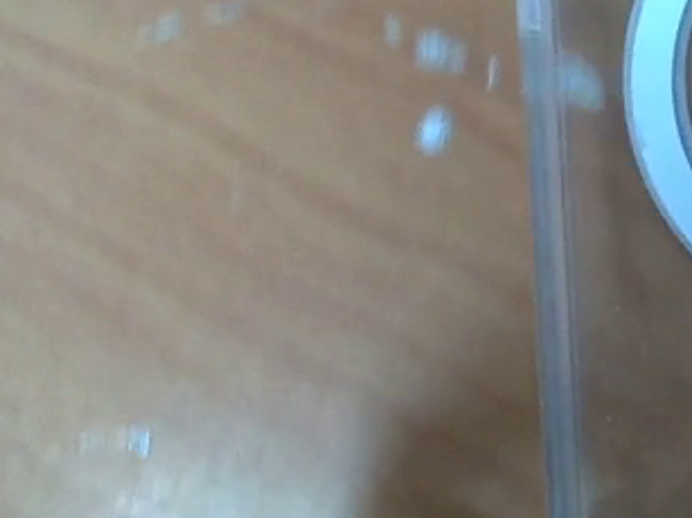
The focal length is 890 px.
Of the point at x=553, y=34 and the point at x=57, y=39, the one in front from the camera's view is the point at x=553, y=34.
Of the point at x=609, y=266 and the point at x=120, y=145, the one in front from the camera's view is the point at x=609, y=266.
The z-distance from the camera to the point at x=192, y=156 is 4.4 inches.
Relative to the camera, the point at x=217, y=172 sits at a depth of 4.4 inches.
